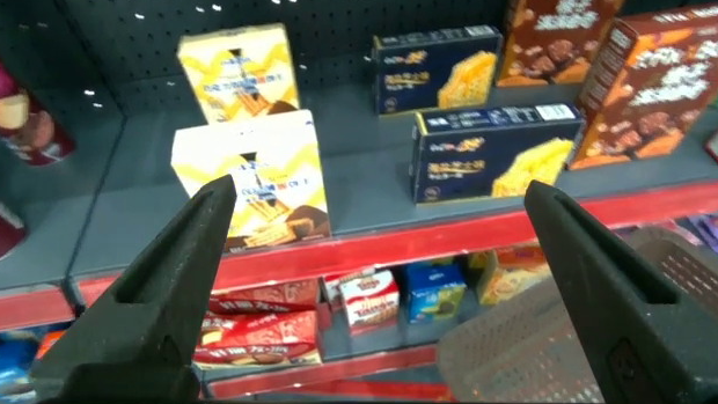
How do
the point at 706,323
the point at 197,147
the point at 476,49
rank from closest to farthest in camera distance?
the point at 706,323 < the point at 197,147 < the point at 476,49

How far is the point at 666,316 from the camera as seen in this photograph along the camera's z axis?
0.073m

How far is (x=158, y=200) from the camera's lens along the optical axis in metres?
0.454

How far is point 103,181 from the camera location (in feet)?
1.574

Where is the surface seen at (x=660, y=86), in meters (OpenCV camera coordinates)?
(0.303, -0.117, 0.381)

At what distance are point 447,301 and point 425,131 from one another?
0.452 metres

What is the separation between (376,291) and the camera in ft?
2.209

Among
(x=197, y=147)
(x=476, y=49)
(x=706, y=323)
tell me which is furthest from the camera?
(x=476, y=49)

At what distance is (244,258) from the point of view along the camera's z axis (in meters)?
0.393

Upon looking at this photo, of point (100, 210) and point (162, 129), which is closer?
point (100, 210)

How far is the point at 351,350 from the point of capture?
73.0 centimetres

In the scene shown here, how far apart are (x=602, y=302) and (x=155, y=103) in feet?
2.008

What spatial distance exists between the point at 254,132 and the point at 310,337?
17.54 inches

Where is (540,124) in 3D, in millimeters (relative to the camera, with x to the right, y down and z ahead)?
(172, -74, 359)

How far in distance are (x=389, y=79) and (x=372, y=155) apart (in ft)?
0.332

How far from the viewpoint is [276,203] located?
34.3 centimetres

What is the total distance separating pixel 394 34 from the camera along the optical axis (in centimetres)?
53.9

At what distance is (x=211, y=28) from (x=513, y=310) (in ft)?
1.664

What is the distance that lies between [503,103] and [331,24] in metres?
0.268

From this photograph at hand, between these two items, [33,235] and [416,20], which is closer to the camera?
[33,235]

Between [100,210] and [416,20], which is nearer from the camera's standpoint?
[100,210]

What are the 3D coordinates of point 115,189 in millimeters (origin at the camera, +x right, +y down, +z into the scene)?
(-305, -16, 470)

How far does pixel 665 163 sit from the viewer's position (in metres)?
0.461
